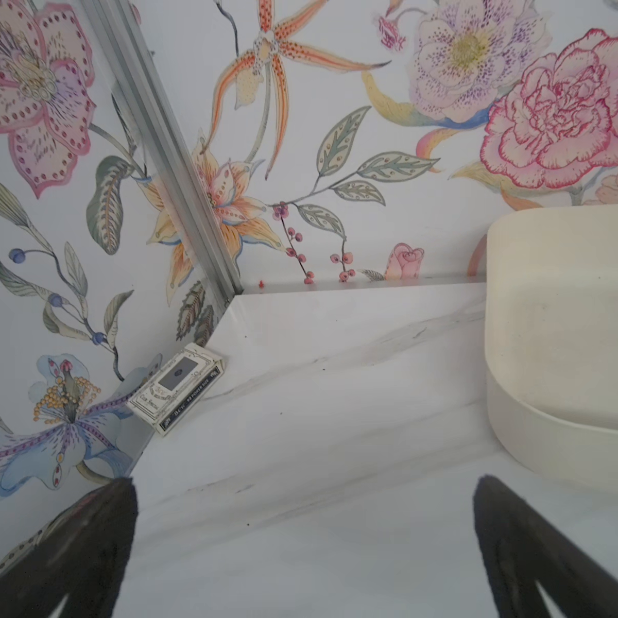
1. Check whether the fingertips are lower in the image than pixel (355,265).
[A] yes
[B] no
[A]
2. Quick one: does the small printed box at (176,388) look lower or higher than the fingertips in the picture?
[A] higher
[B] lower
[A]
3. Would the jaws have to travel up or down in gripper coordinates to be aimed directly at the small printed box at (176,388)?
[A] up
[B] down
[B]
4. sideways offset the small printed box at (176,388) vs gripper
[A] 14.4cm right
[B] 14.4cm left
[B]
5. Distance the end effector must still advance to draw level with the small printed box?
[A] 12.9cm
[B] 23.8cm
[B]
